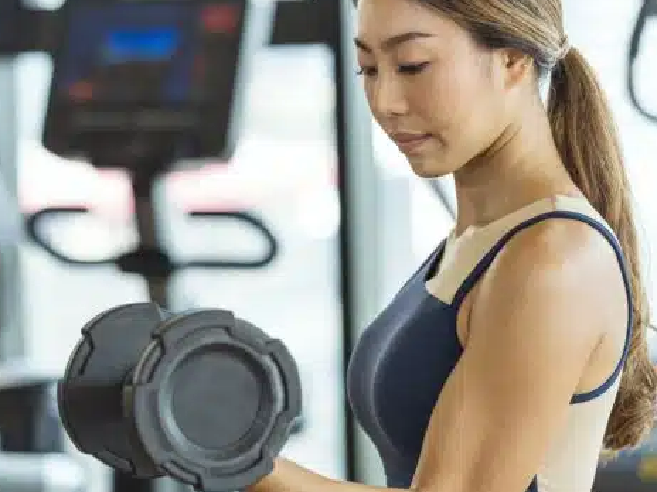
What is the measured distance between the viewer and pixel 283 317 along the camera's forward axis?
486cm

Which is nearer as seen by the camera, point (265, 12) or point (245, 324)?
point (245, 324)

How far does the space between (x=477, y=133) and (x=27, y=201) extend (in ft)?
11.3

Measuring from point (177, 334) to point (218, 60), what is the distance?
2418mm

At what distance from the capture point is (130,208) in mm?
4391

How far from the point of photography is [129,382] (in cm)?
137

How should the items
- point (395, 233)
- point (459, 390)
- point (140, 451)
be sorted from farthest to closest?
1. point (395, 233)
2. point (459, 390)
3. point (140, 451)

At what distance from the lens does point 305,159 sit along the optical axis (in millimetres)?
4790

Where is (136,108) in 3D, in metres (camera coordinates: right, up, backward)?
(-0.36, 0.26, -3.76)

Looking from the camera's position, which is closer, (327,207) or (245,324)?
(245,324)

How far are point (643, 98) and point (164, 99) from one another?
114 cm

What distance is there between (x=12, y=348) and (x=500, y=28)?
2651 mm

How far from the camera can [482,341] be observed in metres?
1.62

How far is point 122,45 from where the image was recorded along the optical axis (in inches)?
151

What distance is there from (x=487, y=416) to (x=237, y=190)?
3332mm

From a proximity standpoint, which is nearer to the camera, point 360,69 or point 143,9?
point 360,69

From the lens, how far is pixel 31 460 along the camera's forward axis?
3.69 meters

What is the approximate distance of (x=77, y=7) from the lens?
3865mm

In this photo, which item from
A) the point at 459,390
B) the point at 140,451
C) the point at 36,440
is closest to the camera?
the point at 140,451

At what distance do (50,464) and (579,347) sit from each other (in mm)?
2228

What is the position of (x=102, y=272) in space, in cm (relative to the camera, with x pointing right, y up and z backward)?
(-56, -6, -494)

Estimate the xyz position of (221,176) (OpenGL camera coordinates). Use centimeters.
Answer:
(-26, 17, -492)

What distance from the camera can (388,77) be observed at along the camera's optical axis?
5.54 ft
